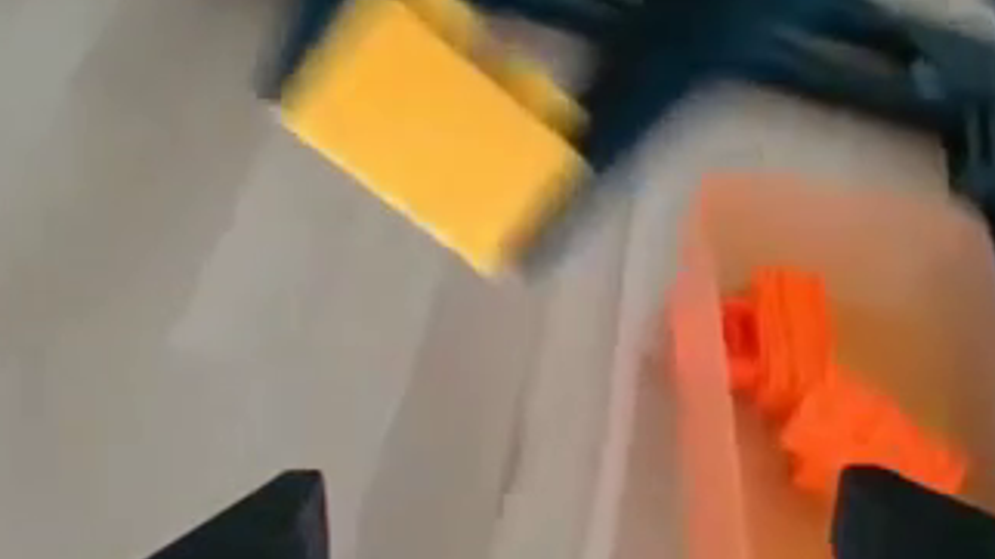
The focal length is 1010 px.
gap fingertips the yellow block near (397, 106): 2.2 inches
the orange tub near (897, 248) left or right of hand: Right
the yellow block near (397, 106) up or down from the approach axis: Up
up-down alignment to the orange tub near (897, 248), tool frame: Down: 2.2 inches
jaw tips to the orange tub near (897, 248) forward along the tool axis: 13.3 inches
